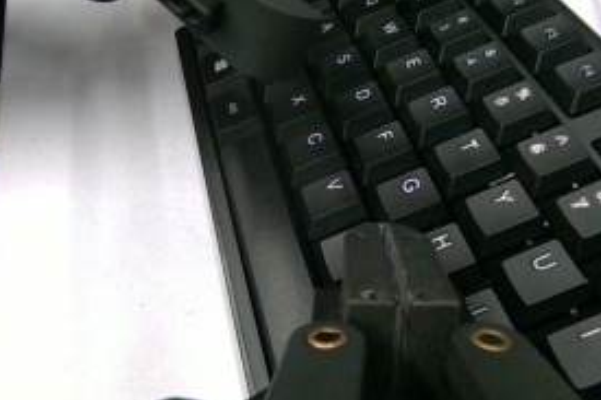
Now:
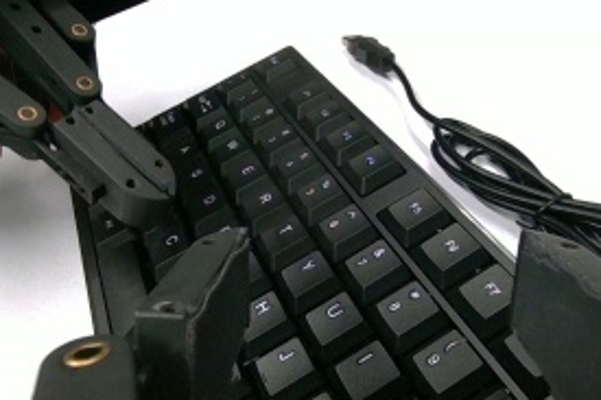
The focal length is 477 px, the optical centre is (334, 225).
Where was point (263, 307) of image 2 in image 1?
[442, 241]
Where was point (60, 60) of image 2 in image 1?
out of view
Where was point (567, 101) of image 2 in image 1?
out of view
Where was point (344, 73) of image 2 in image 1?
out of view
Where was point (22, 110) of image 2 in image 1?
out of view
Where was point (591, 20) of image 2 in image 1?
out of view
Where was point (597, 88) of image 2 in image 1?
out of view
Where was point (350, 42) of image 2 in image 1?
out of view
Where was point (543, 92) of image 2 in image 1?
out of view
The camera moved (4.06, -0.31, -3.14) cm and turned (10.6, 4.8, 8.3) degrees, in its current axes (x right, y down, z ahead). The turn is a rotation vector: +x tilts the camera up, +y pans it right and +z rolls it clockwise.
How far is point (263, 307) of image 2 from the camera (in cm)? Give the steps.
Match in image 1: (442, 241)
Lens distortion: small
Corrected for the turn = (442, 241) rotated by (-10.6, -4.8, -8.3) degrees = (410, 317)
Shift in x = 410 - 263 = 147 px
Pixels from centre = 410 - 334 = 76 px
Depth = (focal length × move right - pixels from centre × move ahead) / shift = (477 × 4.06 - 76 × (-3.14)) / 147 = (1936.62 - (-238.64)) / 147 = 2175.26 / 147 = 14.8 cm
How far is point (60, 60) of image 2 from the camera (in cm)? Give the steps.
Match in image 1: out of view, so can't triangulate
Depth ≈ 15.9 cm
